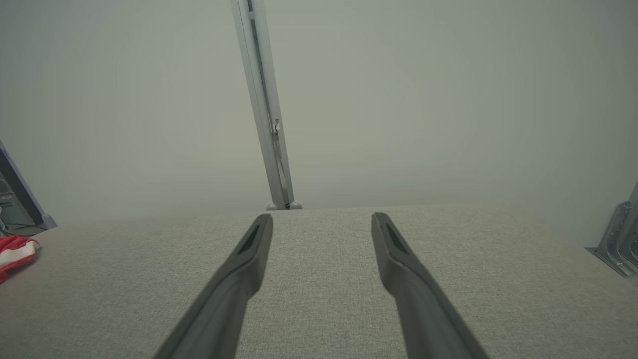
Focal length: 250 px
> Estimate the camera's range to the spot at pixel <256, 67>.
64.1 centimeters
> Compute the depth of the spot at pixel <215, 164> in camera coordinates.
76.6 centimeters
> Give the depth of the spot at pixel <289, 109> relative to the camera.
67.9 centimeters
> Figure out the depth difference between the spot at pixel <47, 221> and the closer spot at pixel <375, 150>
26.6 centimeters
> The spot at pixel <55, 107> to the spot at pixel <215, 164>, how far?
55.2 centimeters
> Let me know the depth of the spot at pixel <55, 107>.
74.7 centimeters
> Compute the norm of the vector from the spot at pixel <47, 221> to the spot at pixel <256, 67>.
109.6 centimeters
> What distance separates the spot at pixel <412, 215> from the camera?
42.8 centimeters
